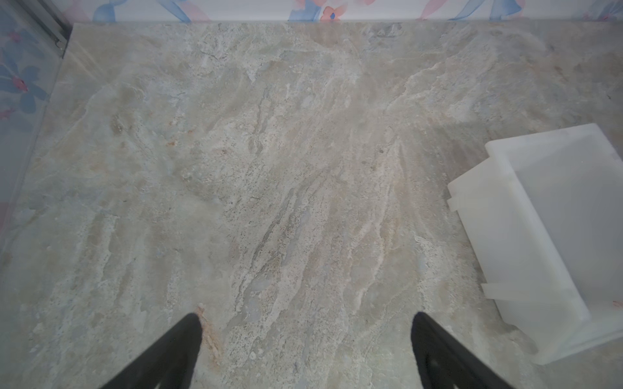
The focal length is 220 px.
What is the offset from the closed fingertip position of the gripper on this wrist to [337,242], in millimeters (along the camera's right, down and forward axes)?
(31, -3, 138)

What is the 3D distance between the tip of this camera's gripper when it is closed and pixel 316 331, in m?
0.132

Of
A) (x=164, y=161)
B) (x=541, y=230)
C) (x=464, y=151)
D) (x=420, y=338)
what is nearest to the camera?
(x=420, y=338)

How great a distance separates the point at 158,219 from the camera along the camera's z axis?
0.230 meters

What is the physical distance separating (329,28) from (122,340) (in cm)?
43.2

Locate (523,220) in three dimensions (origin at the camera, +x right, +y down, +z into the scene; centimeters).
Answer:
(17.5, 1.9, 17.7)

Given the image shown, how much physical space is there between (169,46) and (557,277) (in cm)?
47.8

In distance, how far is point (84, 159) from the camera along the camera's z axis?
0.247 m

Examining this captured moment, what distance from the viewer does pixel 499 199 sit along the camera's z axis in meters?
0.192

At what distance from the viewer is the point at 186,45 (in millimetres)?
306

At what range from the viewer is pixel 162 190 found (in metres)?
0.240

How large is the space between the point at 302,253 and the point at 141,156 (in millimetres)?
213

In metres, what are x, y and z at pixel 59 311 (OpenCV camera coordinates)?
(-0.230, 0.100, 0.201)

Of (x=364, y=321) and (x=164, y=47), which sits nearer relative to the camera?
(x=364, y=321)

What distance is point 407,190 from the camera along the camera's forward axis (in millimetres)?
255

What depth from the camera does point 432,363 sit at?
0.264ft

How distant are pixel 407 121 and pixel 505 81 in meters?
0.168

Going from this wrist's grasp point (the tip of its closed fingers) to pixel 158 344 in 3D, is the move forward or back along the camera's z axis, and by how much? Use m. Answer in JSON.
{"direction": "back", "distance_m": 0.022}

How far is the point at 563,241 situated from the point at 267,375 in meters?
0.339

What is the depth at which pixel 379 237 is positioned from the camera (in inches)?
9.34

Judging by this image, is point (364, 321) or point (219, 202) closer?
point (364, 321)

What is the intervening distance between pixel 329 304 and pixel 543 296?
17.3 centimetres

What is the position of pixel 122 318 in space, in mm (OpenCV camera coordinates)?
(-172, 107, 202)

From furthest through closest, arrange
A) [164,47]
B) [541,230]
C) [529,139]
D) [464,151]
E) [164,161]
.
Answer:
[164,47], [464,151], [164,161], [529,139], [541,230]

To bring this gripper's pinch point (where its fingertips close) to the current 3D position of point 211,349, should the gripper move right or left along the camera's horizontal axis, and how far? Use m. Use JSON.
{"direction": "left", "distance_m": 0.088}

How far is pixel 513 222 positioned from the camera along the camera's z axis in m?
0.185

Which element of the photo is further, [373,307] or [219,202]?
[219,202]
